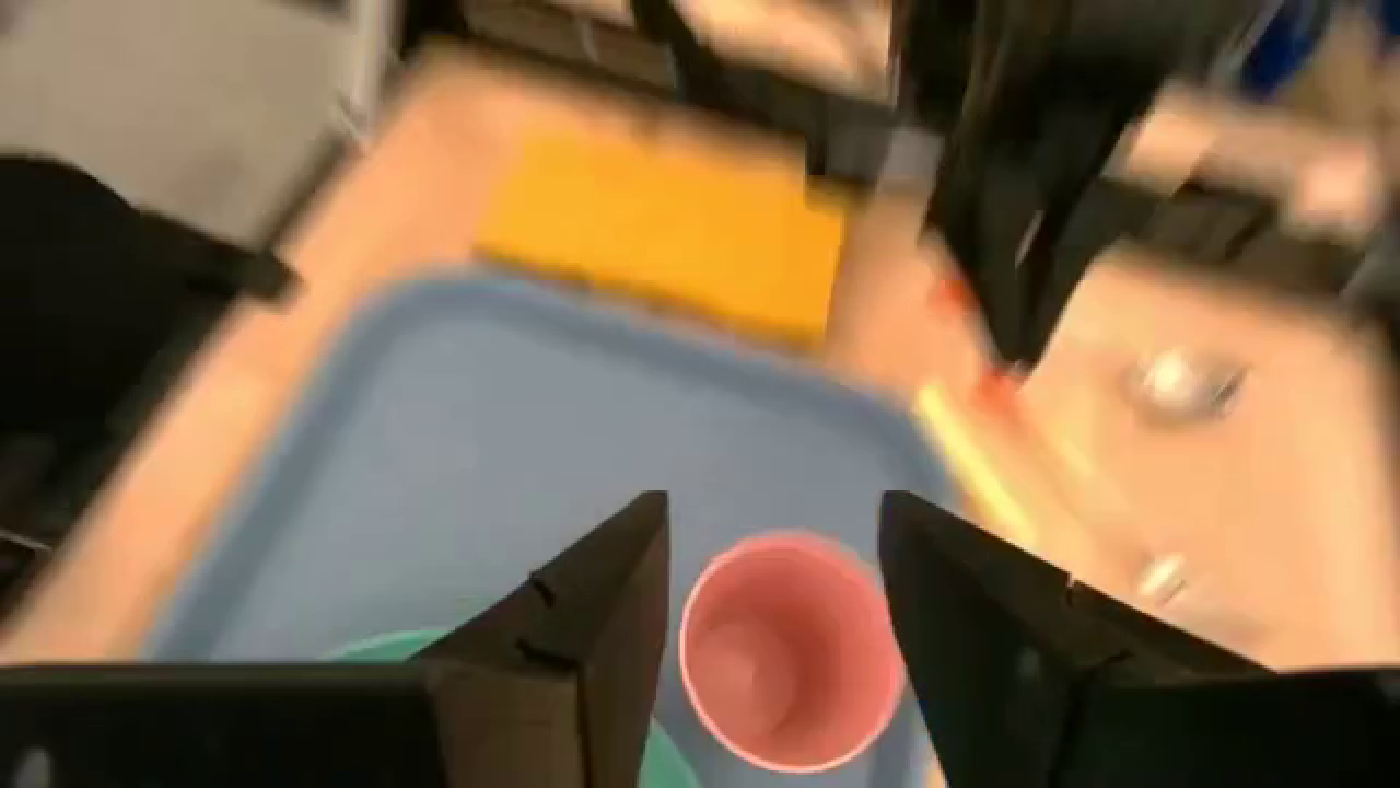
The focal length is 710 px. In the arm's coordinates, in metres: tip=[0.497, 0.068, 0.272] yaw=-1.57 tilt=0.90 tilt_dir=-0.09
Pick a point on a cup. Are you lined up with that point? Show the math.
Cup: at (788, 644)
Where the gripper would land if lowered vertically: (663, 718)
Gap right in the picture: about 0.061 m
Gap up in the picture: about 0.033 m
Picture right, in the arm's axes = (cos(yaw), sin(yaw)) = (cos(-1.57), sin(-1.57)) = (0.001, -1.000)
Picture up, in the arm's axes = (-sin(yaw), cos(yaw)) = (1.000, 0.001)
Move = gap right * picture right + gap up * picture up = 0.061 * (0.001, -1.000) + 0.033 * (1.000, 0.001) = (0.033, -0.061) m
New position = tip + move = (0.497, 0.068) + (0.033, -0.061) = (0.530, 0.007) m
Length of the move = sqrt(0.033^2 + (-0.061)^2) = 0.069 m
Lined up (within 0.02 m)? 0.069 >= 0.02, so no
